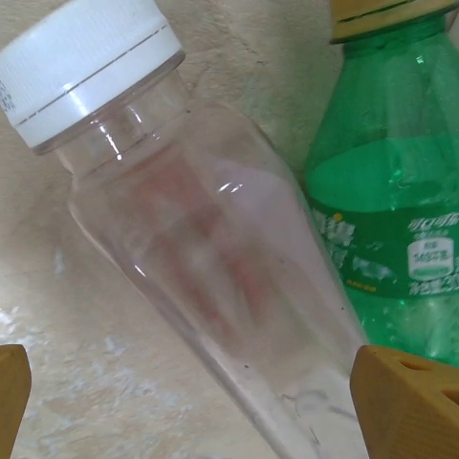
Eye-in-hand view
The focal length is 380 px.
If every pixel's y were replaced by height minus y, which side would the translucent green bottle @ 402,169 land on, left or right?
A: right
B: left
-> A
If the white ribbed cap @ 93,48 stays put and the translucent green bottle @ 402,169 is nudged so they touch, which way is the translucent green bottle @ 402,169 nudged, right or left, as the camera sees it?
A: right
B: left
-> B
If the robot turned its wrist camera as little as possible so that the tan cap @ 355,16 ended up dead centre, would it turn right or left?
A: right
B: left
-> A
If you read the image row by row starting at the top edge, which of the printed label @ 418,251 or the white ribbed cap @ 93,48 comes up first?
A: the printed label
B: the white ribbed cap
-> B
In a horizontally flipped copy of this photo, is the printed label @ 418,251 to the left or right of the white ribbed cap @ 93,48?
A: right
B: left
-> B
Would the white ribbed cap @ 93,48 take up less of the picture if it were relocated to the tan cap @ 355,16's position?
A: yes
B: no
-> A
